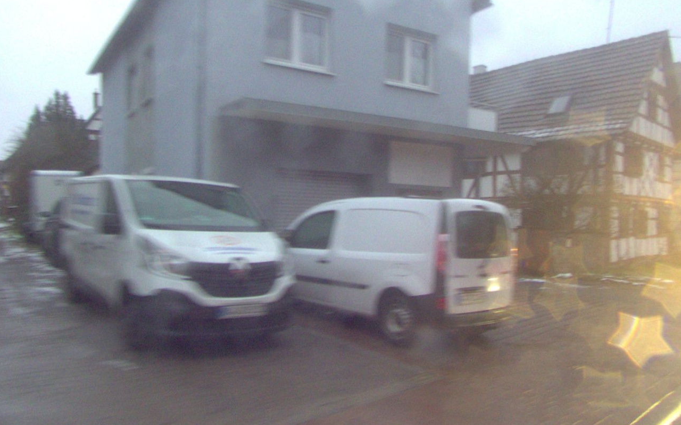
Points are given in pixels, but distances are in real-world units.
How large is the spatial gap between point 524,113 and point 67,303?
20.0 meters

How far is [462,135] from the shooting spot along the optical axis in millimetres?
12268

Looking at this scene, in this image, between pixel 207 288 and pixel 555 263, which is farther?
pixel 555 263

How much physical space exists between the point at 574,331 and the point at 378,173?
5.06 metres

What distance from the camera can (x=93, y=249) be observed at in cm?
667

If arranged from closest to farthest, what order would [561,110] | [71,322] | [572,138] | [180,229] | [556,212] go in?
[180,229] → [71,322] → [556,212] → [572,138] → [561,110]

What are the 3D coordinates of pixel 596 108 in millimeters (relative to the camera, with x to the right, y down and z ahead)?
(9330, -3647, 20946)

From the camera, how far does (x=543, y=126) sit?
2168cm

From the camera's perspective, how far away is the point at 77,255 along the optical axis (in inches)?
294

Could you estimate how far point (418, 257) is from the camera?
248 inches

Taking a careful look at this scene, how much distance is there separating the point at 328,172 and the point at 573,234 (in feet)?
32.1

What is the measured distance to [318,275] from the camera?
24.6ft

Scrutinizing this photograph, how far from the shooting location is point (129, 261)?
18.0 feet

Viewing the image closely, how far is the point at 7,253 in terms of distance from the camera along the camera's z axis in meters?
14.0

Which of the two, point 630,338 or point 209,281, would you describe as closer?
point 209,281

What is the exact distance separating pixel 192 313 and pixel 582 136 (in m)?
18.3

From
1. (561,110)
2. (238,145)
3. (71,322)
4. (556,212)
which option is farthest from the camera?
(561,110)

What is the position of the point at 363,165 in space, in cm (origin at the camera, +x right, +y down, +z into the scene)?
(45, -94, 1131)

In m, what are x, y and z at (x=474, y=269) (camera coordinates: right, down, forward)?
(1.54, 0.64, 6.39)

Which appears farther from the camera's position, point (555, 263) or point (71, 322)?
point (555, 263)

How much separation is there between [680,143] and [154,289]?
86.3 ft

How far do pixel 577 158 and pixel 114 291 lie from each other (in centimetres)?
1624

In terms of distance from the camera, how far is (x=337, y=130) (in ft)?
35.8
